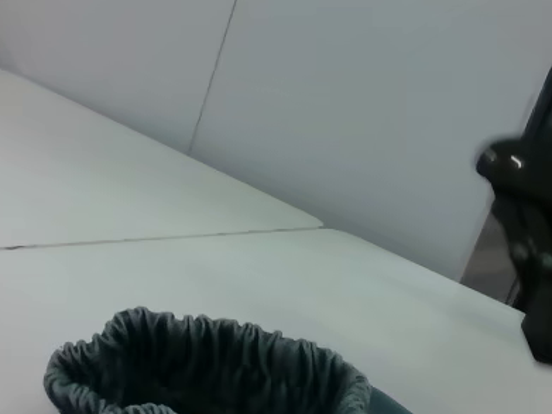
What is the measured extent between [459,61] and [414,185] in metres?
0.143

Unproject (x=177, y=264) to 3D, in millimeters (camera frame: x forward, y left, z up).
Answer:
(669, 77, -45)

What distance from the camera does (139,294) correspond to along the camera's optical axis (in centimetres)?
57.8

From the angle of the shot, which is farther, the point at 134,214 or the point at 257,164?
the point at 257,164

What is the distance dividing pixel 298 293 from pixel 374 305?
76 millimetres

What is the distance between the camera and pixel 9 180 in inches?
29.16

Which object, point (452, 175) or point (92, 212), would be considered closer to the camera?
point (92, 212)

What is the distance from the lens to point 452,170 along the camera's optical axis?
0.964 m

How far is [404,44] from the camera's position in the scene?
0.990 m

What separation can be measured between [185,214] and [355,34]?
1.094 feet

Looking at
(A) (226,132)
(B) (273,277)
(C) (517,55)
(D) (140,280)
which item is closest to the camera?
(D) (140,280)

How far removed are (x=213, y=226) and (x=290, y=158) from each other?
0.264 meters

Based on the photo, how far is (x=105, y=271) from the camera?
23.54 inches

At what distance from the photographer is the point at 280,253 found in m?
0.806

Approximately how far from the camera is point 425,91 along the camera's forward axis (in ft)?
3.210

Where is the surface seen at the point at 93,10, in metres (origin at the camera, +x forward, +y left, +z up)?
(1.197, 0.254, 0.274)

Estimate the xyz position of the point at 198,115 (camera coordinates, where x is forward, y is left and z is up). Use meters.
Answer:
(1.125, 0.102, 0.120)

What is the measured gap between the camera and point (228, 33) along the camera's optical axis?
1.102m

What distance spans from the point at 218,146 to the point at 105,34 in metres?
0.242

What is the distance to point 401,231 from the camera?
990mm

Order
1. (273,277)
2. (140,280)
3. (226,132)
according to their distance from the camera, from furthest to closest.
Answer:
1. (226,132)
2. (273,277)
3. (140,280)

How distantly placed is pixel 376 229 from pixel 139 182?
0.941 feet

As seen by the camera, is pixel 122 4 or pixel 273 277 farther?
pixel 122 4
